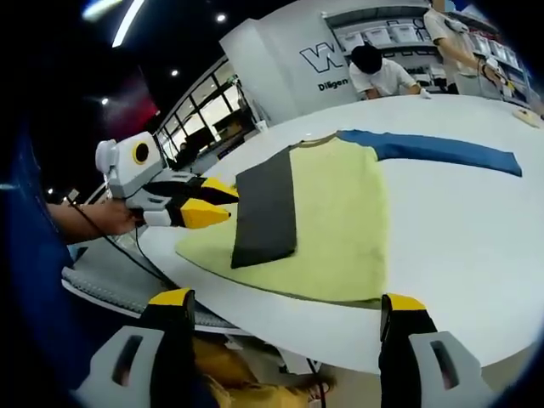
The range from the camera to the spot at <339, 308> is 12.3 centimetres.
The range from the camera to the spot at <290, 104> is 244.4 centimetres.
The range from the camera to the spot at <388, 287> is 11.5 centimetres.
The range from the camera to the spot at <341, 206> is 21.9 centimetres.
The range from the camera to the spot at <159, 304> is 7.3 centimetres.
